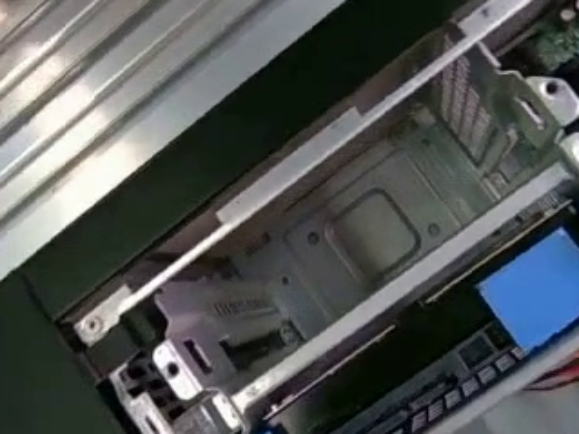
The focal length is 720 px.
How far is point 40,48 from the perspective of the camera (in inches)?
15.36

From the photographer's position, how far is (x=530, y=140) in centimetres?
21.5

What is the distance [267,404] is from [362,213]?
16.5 centimetres

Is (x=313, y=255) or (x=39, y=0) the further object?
(x=39, y=0)

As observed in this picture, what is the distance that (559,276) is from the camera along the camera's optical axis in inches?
7.11

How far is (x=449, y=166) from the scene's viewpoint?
341 mm

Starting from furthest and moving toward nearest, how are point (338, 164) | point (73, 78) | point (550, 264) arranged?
point (73, 78)
point (338, 164)
point (550, 264)

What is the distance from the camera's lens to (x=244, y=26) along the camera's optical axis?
0.369m

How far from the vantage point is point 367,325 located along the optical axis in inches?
7.59

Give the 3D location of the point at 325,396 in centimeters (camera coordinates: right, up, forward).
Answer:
(1.0, -4.9, 19.3)

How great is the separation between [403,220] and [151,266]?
0.582 ft

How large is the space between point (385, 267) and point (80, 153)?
17.1 centimetres

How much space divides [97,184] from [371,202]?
0.472ft

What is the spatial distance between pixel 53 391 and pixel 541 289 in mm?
130

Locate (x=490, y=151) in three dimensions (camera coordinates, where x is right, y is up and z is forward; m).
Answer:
(0.075, 0.024, 0.272)

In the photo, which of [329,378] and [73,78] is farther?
[73,78]

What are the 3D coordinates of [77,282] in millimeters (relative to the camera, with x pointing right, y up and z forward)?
(-56, -17, 188)

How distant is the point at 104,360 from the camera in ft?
0.624

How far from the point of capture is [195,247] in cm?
18.9

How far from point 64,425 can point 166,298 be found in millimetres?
46

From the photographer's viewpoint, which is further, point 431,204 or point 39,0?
point 39,0

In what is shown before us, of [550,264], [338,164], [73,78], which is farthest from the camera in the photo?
[73,78]

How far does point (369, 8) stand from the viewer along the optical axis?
7.03 inches
